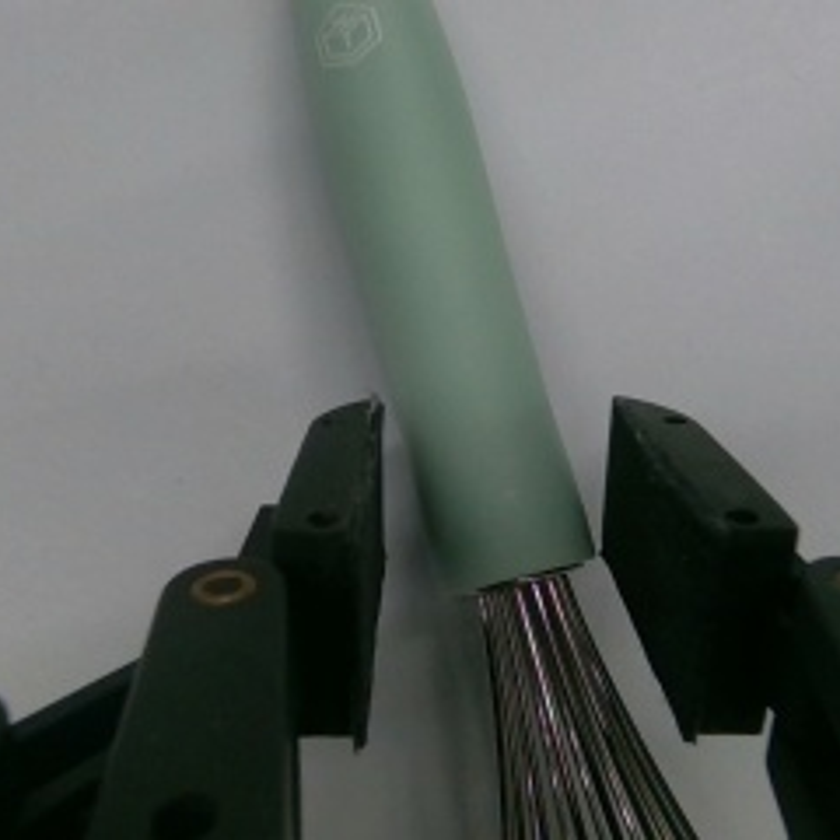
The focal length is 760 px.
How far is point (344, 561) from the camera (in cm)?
7.2
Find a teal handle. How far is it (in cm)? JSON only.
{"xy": [404, 162], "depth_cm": 11.1}
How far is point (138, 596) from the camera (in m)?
0.122
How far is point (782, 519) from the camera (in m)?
0.070
